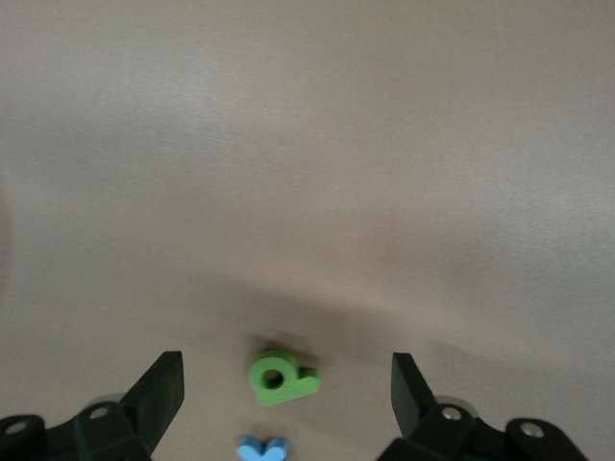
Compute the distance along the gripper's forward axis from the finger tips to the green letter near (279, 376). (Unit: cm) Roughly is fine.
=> Estimated 2 cm.
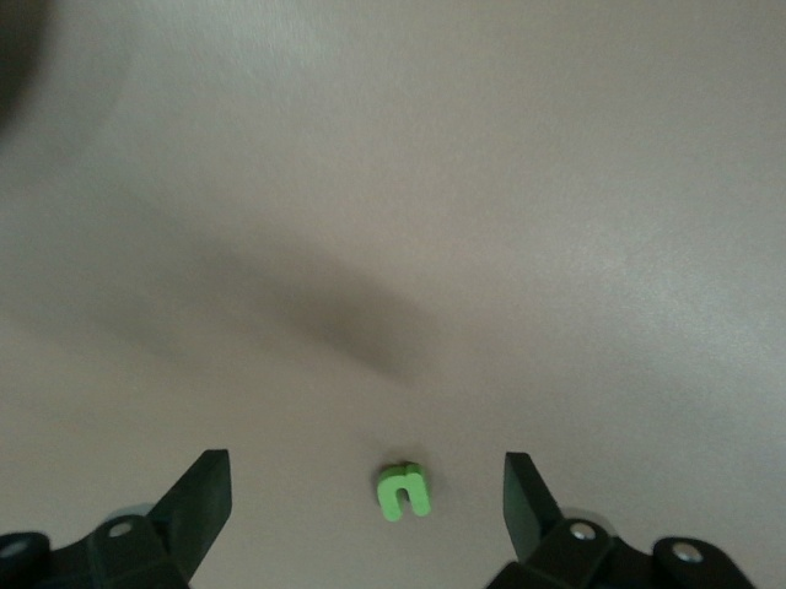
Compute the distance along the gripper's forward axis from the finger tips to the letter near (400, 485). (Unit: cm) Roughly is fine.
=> Estimated 6 cm.
